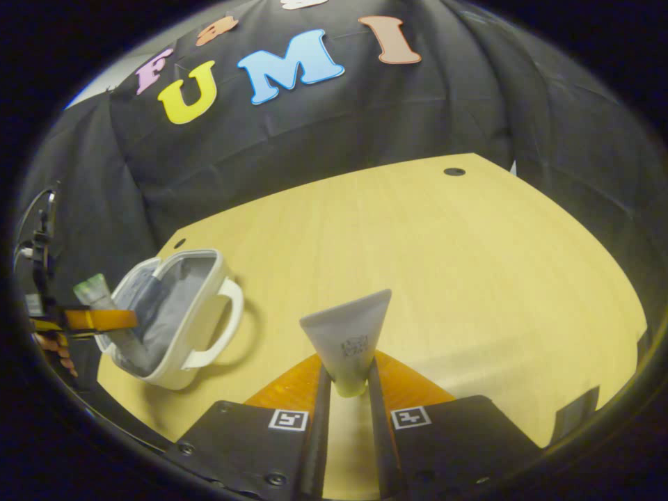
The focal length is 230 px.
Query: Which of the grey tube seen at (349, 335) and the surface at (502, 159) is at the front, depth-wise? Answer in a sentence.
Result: The grey tube seen at (349, 335) and the surface at (502, 159) differ in depth, and the closer of them is the grey tube seen at (349, 335).
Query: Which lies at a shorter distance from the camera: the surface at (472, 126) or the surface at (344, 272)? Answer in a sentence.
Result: In this photo, of the surface at (472, 126) and the surface at (344, 272), the one closer to the camera is the surface at (344, 272).
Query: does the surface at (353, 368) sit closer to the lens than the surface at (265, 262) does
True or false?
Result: true
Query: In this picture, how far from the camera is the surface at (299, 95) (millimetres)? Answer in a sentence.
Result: The scene depth at the surface at (299, 95) is 531 millimetres.
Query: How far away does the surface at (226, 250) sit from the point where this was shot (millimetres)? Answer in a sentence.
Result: The range from the camera to the surface at (226, 250) is 471 millimetres.
